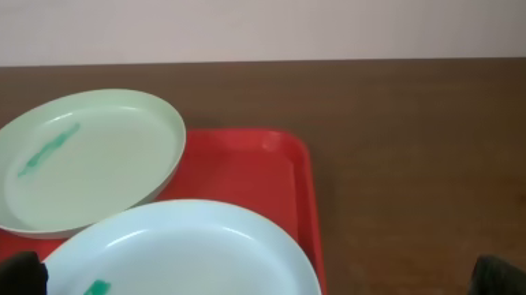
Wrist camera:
side offset the mint plate located at (81, 159) - 16.5 cm left.
the pale blue plate located at (190, 279) distance from fingertips - 21.9 cm.
gripper advance to level with the mint plate located at (81, 159) - 28.8 cm.
